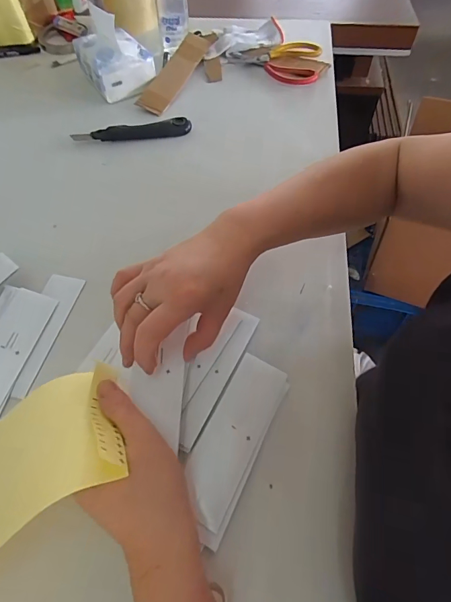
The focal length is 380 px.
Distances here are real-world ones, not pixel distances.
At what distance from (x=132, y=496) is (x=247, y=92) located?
615 mm

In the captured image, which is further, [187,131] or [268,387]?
[187,131]

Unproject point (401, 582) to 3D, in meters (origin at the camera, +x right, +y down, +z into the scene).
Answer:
(0.094, 0.147, 0.228)

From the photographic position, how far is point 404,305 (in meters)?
0.855

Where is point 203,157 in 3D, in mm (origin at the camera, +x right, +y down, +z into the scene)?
(-32, -217, 542)

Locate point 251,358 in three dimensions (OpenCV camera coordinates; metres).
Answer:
(0.025, 0.053, 0.378)

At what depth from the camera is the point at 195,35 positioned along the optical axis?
2.188 feet

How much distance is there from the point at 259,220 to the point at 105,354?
0.208 m

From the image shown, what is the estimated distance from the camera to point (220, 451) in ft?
1.119

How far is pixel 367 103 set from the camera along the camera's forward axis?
90.9 centimetres

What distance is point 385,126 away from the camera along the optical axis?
40.74 inches

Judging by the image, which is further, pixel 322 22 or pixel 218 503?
pixel 322 22

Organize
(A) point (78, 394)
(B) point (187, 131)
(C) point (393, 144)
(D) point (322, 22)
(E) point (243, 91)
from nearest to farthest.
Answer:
(A) point (78, 394)
(C) point (393, 144)
(B) point (187, 131)
(E) point (243, 91)
(D) point (322, 22)

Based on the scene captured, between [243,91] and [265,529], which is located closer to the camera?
[265,529]

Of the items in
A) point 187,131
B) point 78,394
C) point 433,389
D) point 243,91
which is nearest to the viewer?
point 433,389

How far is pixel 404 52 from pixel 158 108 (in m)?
0.611

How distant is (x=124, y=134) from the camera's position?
55.5 cm

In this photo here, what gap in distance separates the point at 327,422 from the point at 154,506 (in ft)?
0.569

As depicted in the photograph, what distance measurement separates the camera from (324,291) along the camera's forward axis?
428 millimetres

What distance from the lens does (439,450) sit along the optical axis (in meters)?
0.240

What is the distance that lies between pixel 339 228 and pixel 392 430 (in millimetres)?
196

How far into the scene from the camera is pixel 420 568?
22.1 centimetres

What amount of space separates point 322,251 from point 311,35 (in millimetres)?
651
